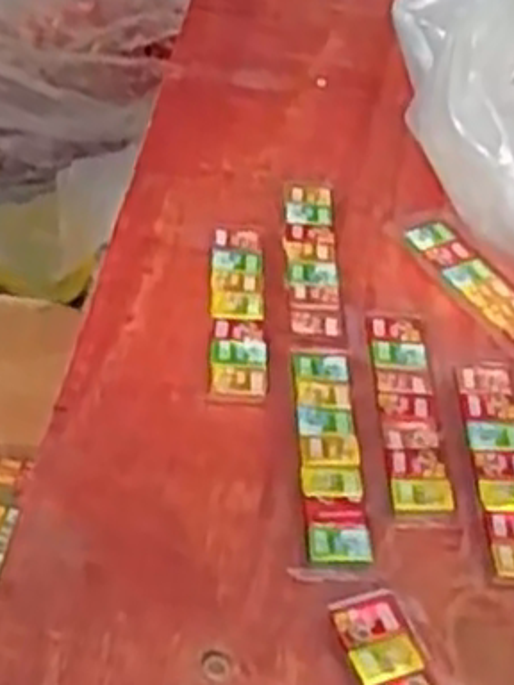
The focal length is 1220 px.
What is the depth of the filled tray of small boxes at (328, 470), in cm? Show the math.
Edges: (319, 350), (341, 564)
Physical size ≈ 9.3 cm
Size in pixels = √((341 - 319)² + (564 - 350)²) = 215 px
Distance = focal length · physical size / size in pixels = 1220 · 9.3 / 215 = 52.8 cm
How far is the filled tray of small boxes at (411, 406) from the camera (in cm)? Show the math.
Edges: (395, 316), (425, 519)
Physical size ≈ 9.3 cm
Size in pixels = √((425 - 395)² + (519 - 316)²) = 205 px
Distance = focal length · physical size / size in pixels = 1220 · 9.3 / 205 = 55.3 cm
